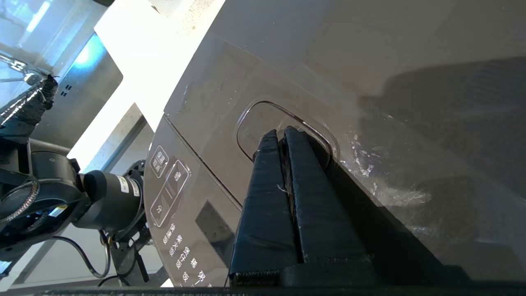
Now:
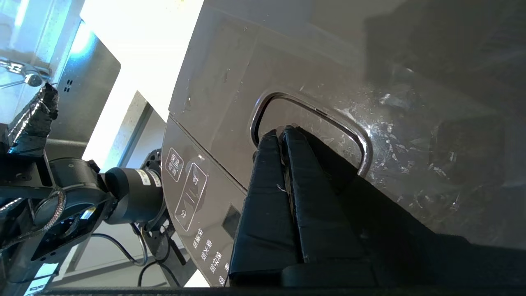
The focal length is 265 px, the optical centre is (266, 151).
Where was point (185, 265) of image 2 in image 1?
[148, 282]
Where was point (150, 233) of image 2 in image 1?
[117, 244]
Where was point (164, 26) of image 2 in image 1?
[172, 48]
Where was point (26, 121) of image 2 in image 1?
[19, 107]
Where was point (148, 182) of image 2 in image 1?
[126, 190]
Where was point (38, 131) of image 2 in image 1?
[29, 118]
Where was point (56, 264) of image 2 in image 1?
[8, 263]
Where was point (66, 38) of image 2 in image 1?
[75, 46]
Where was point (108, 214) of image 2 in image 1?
[78, 216]
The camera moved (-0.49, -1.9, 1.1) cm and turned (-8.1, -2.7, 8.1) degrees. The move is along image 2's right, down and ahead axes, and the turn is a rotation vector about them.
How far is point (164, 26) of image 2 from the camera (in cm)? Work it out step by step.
Same point in image 1: (172, 48)
Lens distortion: small
With the camera's turn undone = (172, 48) rotated by (8.1, 2.7, -8.1) degrees = (163, 19)
Shift in y = 19 − 26 = -7 px, too small to triangulate
Depth ≈ 54.1 cm
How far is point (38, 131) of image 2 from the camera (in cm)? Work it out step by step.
Same point in image 1: (29, 118)
Lens distortion: small
With the camera's turn undone = (29, 118) rotated by (8.1, 2.7, -8.1) degrees = (42, 114)
Shift in y = 114 − 131 = -17 px
Pixels from centre = 114 − 151 = -37 px
Depth = (focal length × move down − pixels from centre × move ahead) ÷ shift = (265 × (-1.9) − (-37) × 1.1) ÷ (-17) = (-503.5 − (-40.7)) ÷ (-17) = -462.8 ÷ (-17) = 27.2 cm
